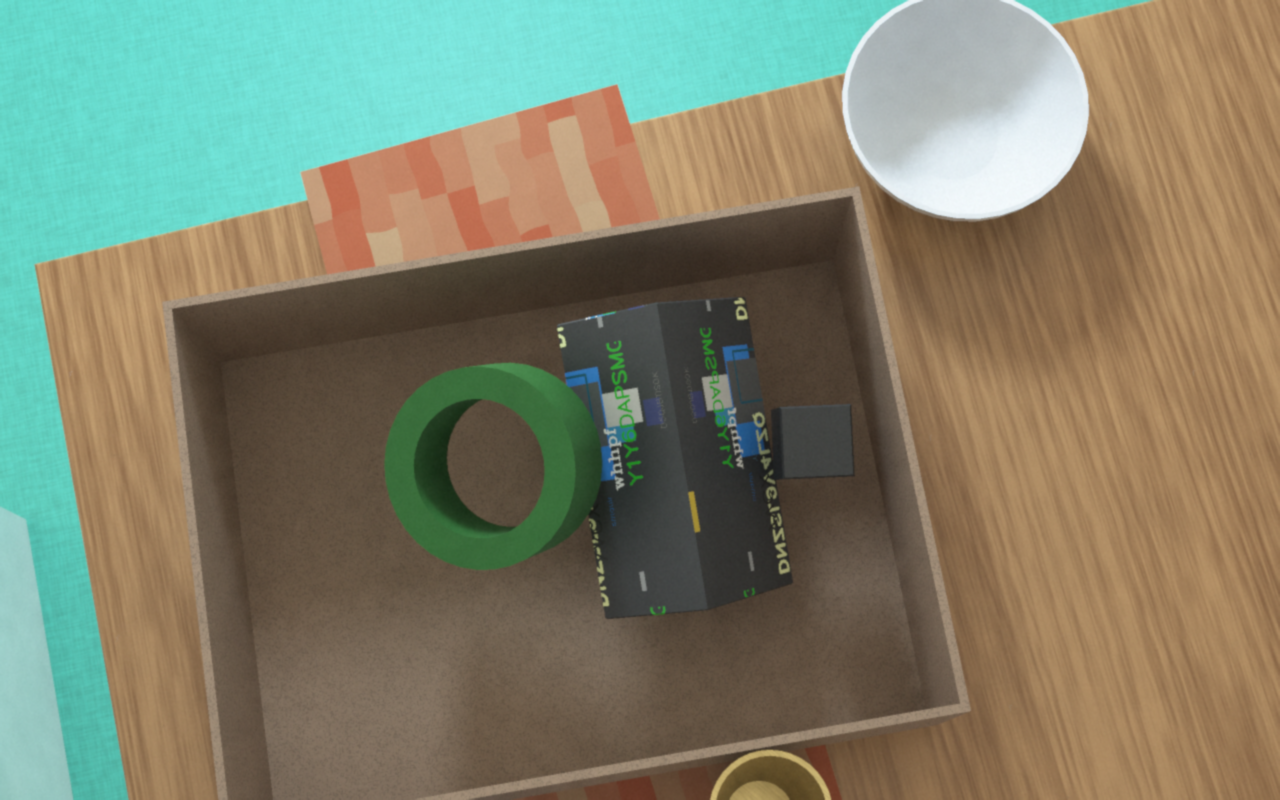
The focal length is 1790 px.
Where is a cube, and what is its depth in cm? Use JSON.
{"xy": [812, 442], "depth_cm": 100.1}
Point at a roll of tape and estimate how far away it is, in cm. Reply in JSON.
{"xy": [433, 489], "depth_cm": 100.3}
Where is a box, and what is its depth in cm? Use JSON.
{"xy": [678, 457], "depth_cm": 97.2}
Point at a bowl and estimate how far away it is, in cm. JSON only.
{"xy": [965, 107], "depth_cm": 115.9}
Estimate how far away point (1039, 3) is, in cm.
191.0
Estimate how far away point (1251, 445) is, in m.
1.108
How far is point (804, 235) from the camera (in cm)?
107.8
